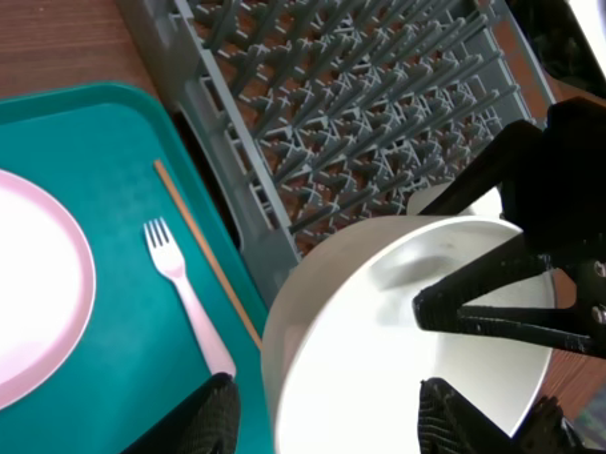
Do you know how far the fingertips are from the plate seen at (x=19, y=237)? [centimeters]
34.4 centimeters
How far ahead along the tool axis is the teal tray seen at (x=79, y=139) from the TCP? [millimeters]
309 millimeters
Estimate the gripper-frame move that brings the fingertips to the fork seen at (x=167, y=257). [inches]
5.8 inches left; 4.4 inches down; 10.7 inches forward
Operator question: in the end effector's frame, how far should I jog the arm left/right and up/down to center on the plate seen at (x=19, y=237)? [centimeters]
24.3 centimeters left; 7.4 centimeters down
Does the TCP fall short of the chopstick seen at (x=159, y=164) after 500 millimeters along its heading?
no
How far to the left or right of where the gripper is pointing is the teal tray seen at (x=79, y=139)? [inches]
8.7 inches left
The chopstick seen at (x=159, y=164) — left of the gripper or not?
yes
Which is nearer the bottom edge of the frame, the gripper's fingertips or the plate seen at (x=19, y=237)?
the gripper's fingertips
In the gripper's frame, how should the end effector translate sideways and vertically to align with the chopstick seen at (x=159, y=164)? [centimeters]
16.1 centimeters left; 4.2 centimeters down
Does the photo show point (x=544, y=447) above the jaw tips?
no
